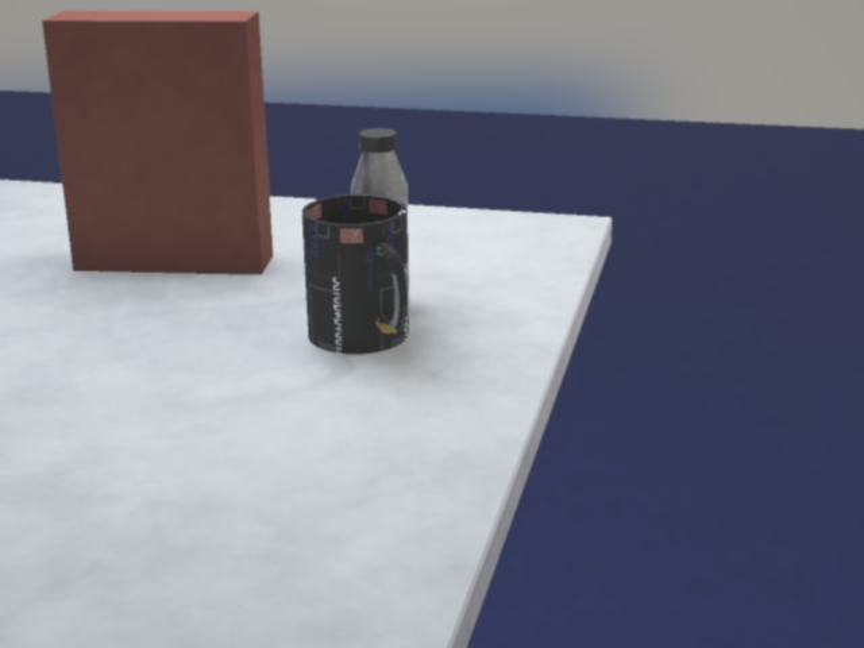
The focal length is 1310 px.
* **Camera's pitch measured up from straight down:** 68°
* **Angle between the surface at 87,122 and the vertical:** 0°
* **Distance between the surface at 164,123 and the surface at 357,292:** 0.273 m
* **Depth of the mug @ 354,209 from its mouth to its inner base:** 0.104 m
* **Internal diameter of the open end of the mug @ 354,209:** 0.075 m
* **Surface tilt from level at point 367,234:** 90°
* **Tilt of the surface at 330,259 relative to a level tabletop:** 90°
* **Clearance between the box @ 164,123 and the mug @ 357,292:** 0.129 m
